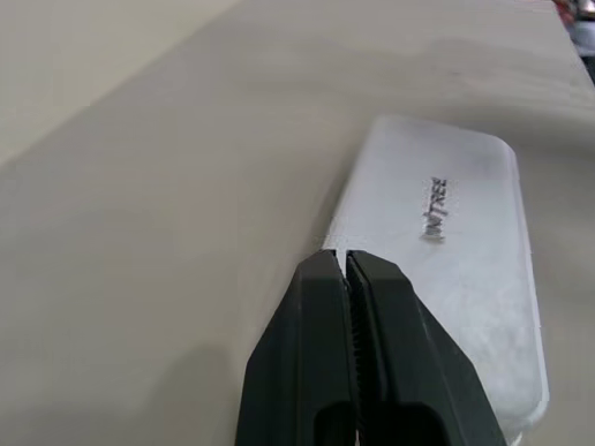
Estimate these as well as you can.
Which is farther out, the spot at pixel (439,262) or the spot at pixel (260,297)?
Farther: the spot at pixel (260,297)
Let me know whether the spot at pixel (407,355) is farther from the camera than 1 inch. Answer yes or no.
Yes.
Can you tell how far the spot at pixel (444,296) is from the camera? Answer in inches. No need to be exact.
I'd estimate 5 inches.
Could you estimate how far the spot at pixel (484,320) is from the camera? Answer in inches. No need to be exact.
That's 5 inches.
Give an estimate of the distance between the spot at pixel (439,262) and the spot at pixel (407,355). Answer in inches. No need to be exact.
It comes to 4 inches.
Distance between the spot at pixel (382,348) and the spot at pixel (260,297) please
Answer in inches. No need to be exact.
It's about 5 inches.
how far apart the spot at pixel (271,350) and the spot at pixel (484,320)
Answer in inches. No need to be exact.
~4 inches
